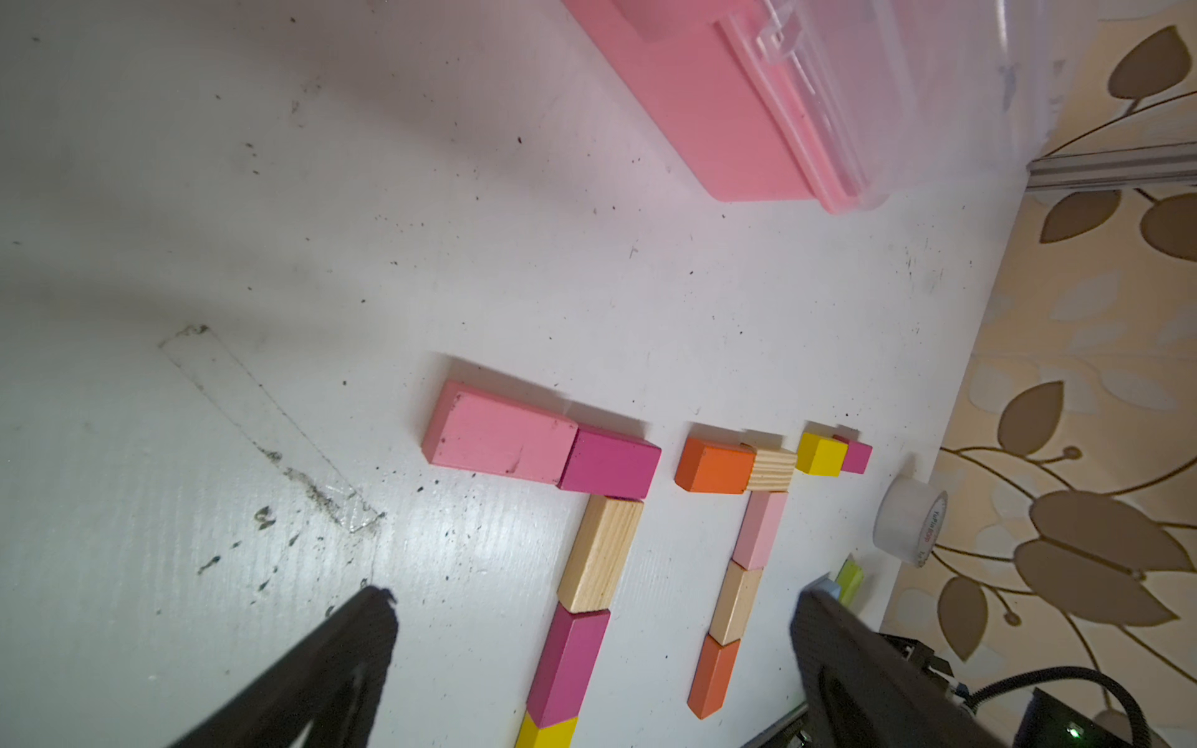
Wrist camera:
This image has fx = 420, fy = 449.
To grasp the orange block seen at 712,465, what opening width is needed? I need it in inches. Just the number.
1.2
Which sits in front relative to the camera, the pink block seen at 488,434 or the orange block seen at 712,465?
pink block
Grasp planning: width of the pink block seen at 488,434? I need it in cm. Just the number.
2.9
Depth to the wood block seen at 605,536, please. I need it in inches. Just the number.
8.6
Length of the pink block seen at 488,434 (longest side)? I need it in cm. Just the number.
6.1
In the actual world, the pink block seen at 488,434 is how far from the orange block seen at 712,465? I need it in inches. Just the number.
6.1
